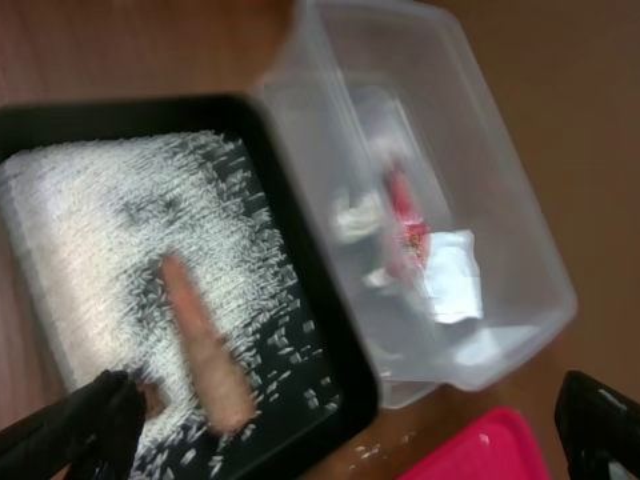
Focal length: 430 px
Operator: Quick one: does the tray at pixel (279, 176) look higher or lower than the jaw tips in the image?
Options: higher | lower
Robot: higher
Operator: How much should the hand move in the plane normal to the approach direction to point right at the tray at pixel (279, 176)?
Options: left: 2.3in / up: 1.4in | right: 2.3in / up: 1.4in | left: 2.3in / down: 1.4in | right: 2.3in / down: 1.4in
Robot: left: 2.3in / down: 1.4in
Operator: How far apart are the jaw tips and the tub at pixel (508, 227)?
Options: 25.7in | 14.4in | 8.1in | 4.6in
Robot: 14.4in
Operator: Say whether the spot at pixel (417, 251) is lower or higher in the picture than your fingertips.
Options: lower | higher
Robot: higher
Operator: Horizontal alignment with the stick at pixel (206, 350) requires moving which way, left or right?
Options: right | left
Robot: left
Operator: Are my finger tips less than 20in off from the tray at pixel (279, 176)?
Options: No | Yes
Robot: Yes
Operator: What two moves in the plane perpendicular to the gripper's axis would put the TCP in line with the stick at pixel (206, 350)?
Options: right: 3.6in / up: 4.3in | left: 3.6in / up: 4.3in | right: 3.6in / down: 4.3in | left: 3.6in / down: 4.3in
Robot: left: 3.6in / down: 4.3in
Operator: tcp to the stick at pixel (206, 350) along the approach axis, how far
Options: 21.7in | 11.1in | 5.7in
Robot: 5.7in
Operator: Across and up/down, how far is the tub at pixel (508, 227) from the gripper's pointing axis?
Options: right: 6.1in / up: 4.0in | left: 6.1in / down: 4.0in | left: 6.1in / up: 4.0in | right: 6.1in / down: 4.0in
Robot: right: 6.1in / down: 4.0in
